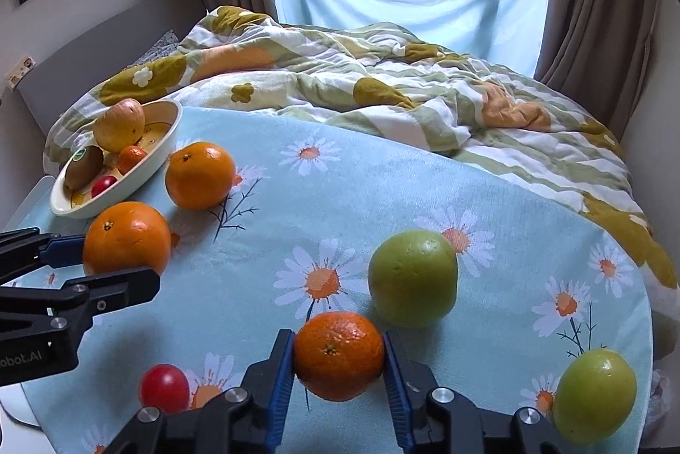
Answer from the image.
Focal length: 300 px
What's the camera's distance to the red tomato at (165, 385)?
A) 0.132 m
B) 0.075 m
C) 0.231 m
A

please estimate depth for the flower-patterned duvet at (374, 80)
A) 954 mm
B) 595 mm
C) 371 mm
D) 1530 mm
B

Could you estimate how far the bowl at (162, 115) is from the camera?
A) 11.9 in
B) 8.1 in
A

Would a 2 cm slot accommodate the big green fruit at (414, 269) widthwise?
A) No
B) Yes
A

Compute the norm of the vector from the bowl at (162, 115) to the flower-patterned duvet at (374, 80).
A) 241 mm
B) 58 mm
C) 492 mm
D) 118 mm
C

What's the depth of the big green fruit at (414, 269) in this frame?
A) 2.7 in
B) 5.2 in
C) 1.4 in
B

